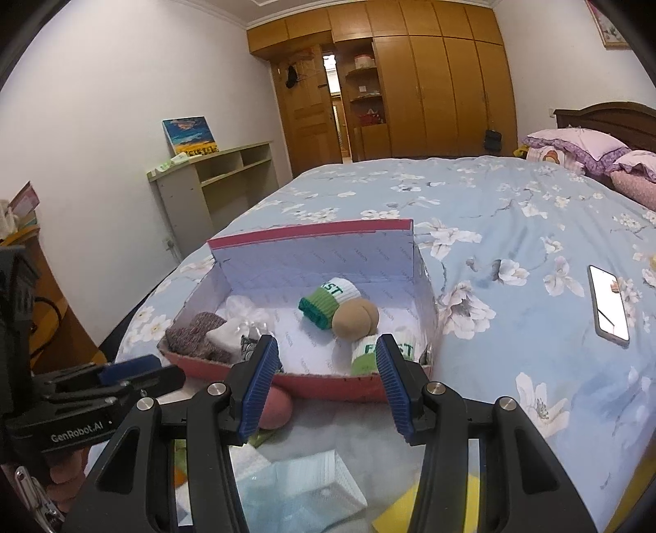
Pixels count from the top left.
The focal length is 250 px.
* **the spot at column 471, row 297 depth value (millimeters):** 246
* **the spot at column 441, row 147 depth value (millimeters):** 2394
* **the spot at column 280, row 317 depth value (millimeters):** 300
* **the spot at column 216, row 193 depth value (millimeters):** 1832
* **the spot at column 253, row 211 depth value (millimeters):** 744
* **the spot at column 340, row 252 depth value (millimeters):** 302
